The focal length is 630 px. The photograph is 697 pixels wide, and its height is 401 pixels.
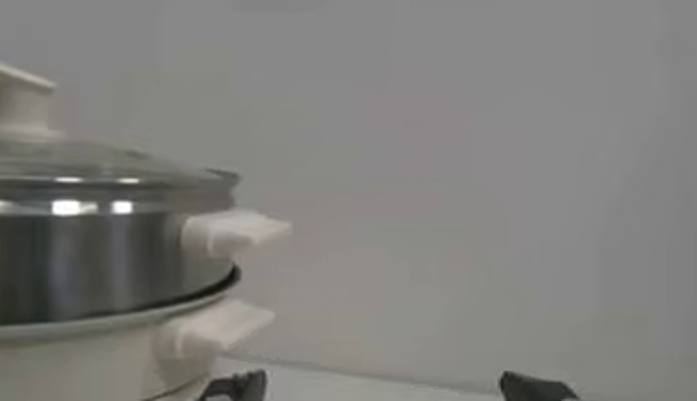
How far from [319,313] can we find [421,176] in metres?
0.189

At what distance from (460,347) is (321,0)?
0.395m

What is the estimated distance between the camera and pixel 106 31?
73.3cm

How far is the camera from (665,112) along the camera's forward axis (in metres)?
0.597

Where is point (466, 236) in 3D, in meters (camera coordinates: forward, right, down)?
(0.649, 0.123, 0.038)

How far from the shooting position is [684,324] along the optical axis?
60.6 cm

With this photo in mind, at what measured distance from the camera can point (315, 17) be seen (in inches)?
26.54

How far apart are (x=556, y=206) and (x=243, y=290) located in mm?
352

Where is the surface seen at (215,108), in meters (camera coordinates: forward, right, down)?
(0.706, -0.148, -0.102)

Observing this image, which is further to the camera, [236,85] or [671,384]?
[236,85]

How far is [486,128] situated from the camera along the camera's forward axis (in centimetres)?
63.7

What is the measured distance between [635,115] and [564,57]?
0.292ft

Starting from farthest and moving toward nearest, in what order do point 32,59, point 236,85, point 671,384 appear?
1. point 32,59
2. point 236,85
3. point 671,384

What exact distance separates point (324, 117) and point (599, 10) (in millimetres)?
291

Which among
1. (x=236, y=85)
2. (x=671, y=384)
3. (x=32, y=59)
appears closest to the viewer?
(x=671, y=384)

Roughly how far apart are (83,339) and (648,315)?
527 mm

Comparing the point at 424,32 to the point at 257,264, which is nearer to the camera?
the point at 424,32

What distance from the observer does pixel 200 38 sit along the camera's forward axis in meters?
0.706

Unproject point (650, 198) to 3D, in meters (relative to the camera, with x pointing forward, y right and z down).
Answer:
(0.605, 0.295, -0.002)

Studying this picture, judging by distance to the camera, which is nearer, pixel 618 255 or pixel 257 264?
pixel 618 255

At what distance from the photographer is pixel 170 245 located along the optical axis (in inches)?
14.15

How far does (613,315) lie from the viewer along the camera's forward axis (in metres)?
0.621

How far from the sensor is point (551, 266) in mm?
631
